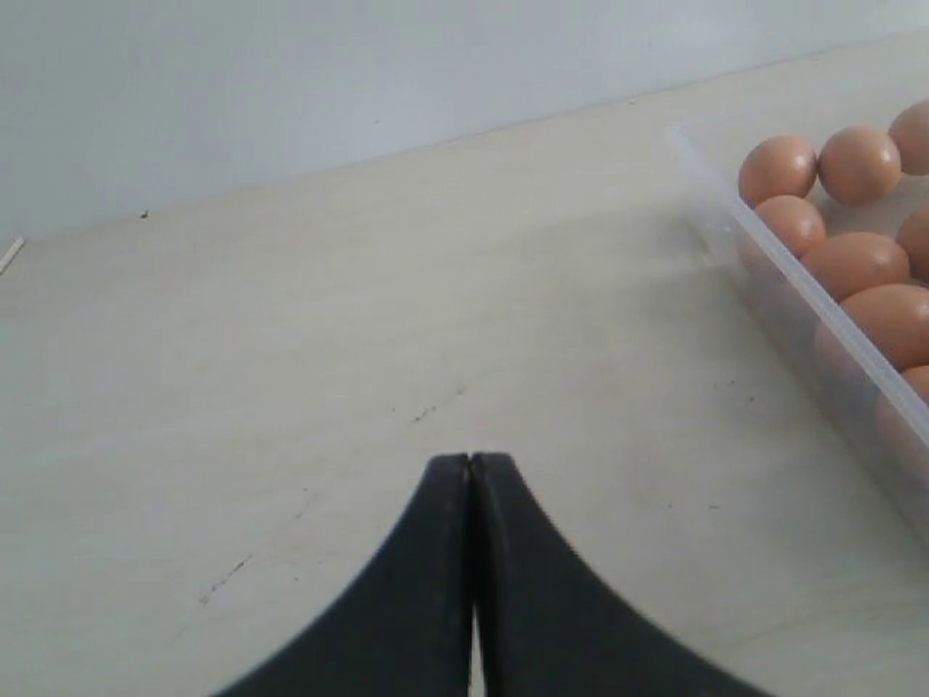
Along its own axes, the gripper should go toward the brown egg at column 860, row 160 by 22.4 cm right and 1.1 cm up.
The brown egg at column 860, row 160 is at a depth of 40.9 cm.
